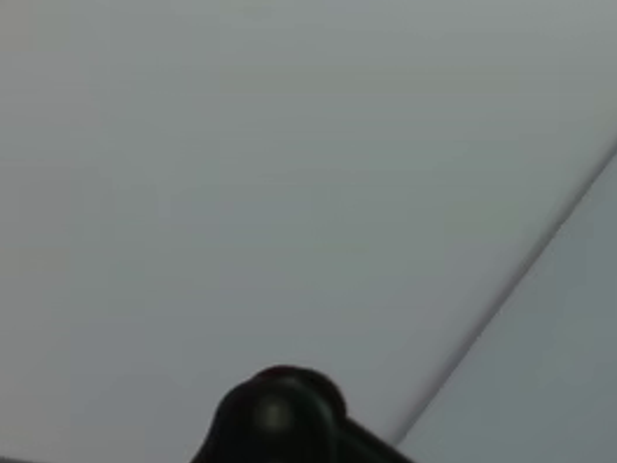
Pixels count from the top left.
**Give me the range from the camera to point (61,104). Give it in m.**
It's 0.777 meters away.

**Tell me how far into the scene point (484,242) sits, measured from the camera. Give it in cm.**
I'd say 90.8 centimeters.

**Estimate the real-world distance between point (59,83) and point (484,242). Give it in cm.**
roughly 29.5 centimeters

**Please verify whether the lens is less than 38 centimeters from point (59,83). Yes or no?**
No

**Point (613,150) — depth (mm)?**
Its depth is about 943 millimeters.

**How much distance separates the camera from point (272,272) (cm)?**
The depth is 84.0 centimeters.

